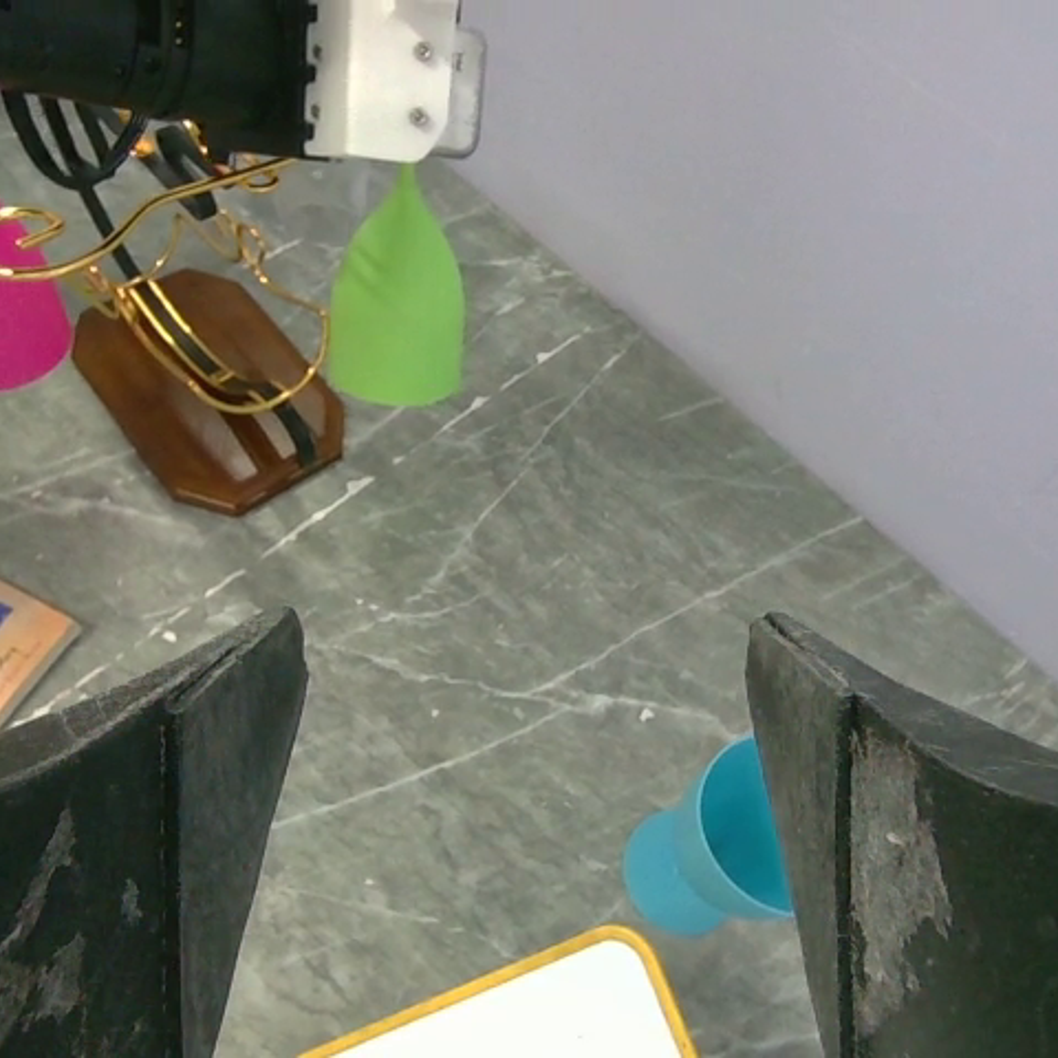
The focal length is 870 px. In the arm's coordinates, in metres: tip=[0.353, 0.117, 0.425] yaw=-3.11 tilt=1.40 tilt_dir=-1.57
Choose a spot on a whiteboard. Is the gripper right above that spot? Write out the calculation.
Whiteboard: at (594, 1001)
Spot straight below the gripper: (439, 896)
Gap right in the image ≈ 0.066 m
Gap up in the image ≈ -0.055 m
Image right, in the arm's axes = (cos(yaw), sin(yaw)) = (cos(-3.11), sin(-3.11)) = (-1.000, -0.032)
Image up, in the arm's axes = (-sin(yaw), cos(yaw)) = (0.032, -1.000)
Move = gap right × image right + gap up × image up = 0.066 × (-1.000, -0.032) + (-0.055) × (0.032, -1.000) = (-0.068, 0.053) m
New position = tip + move = (0.353, 0.117) + (-0.068, 0.053) = (0.285, 0.170) m
Length of the move = √((-0.068)² + 0.053²) = 0.086 m
Lined up (within 0.02 m)? 0.086 ≥ 0.02, so no
